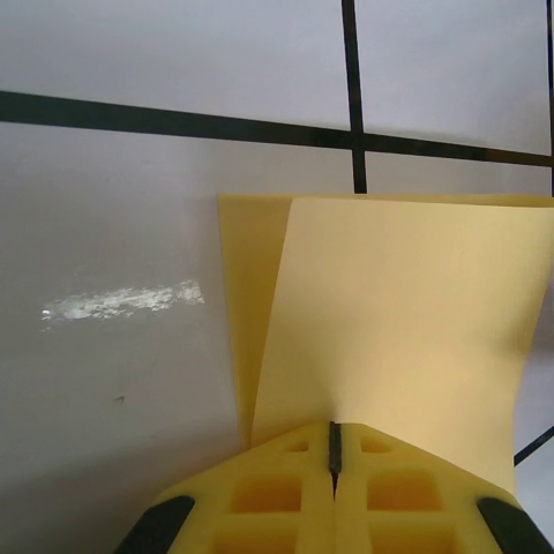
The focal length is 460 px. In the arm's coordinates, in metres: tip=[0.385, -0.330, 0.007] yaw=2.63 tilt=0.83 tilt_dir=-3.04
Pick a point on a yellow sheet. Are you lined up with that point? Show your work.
Yellow sheet: pixel (382, 312)
Where the gripper would land if it went straight down: (323, 441)
Gap right in the image ~ 0.011 m
Gap up in the image ~ 0.027 m
Image right, in the arm's axes = (cos(yaw), sin(yaw)) = (cos(2.63), sin(2.63)) = (-0.872, 0.490)
Image up, in the arm's axes = (-sin(yaw), cos(yaw)) = (-0.490, -0.872)
Move = gap right * image right + gap up * image up = 0.011 * (-0.872, 0.490) + 0.027 * (-0.490, -0.872) = (-0.023, -0.018) m
Target = tip + move = (0.385, -0.330) + (-0.023, -0.018) = (0.362, -0.348) m
Distance to move = sqrt((-0.023)**2 + (-0.018)**2) = 0.029 m
Lined up (within 0.02 m)? 0.029 >= 0.02, so no
